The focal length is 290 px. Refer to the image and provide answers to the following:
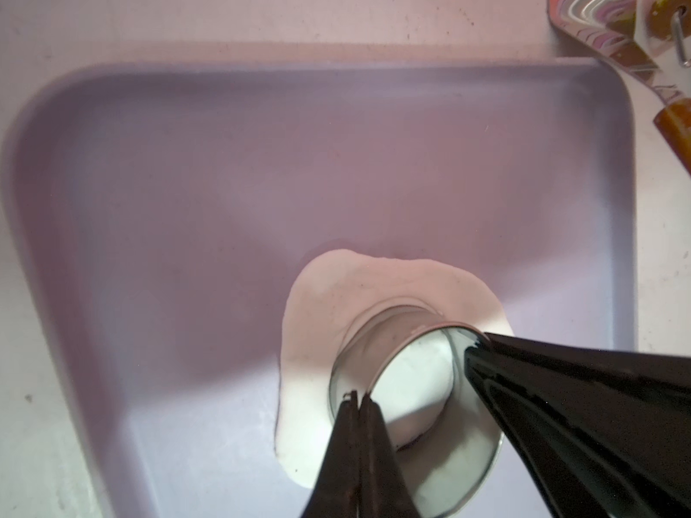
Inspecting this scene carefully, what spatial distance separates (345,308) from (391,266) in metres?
0.03

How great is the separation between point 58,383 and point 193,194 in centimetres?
7.3

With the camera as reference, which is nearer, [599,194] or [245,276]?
[245,276]

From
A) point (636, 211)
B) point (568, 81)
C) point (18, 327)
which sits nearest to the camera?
point (18, 327)

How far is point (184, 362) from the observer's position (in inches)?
4.33

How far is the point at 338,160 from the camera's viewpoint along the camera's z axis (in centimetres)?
11.9

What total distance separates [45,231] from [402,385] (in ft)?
0.45

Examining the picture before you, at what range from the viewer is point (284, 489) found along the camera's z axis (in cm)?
12.6

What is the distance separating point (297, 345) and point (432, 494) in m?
0.08

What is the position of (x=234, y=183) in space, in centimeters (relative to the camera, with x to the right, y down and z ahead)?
(-4.1, -2.6, 10.8)

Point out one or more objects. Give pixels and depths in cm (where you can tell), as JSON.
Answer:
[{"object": "dough", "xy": [327, 296], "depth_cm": 12.3}, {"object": "cutter", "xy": [389, 333]}, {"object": "white disc", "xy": [415, 390], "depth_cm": 12.9}]

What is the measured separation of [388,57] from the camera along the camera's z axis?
0.12m

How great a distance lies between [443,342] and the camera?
0.431 feet

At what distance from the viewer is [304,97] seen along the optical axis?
0.369 ft

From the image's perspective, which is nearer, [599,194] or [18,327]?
[18,327]

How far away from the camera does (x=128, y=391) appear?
10.6 cm

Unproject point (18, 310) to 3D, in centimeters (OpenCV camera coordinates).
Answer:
(-10.2, 1.5, 9.4)

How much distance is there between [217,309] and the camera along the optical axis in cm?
11.1
